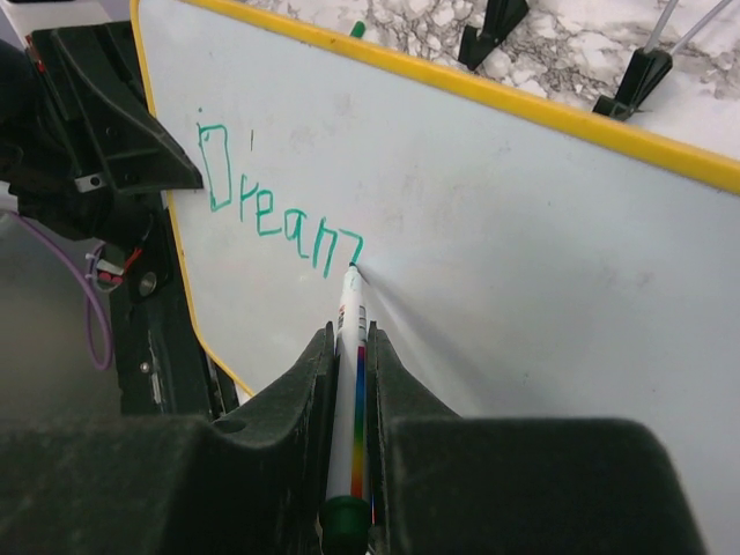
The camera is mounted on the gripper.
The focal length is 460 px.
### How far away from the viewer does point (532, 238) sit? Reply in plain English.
13.8 cm, roughly.

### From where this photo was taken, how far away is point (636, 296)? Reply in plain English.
I'd estimate 12.3 cm.

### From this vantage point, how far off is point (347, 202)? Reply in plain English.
Close to 18.8 cm.

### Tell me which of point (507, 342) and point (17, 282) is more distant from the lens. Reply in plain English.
It would be point (17, 282).

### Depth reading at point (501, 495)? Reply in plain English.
3.4 cm or so.

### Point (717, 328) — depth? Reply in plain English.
It's roughly 11.3 cm from the lens.

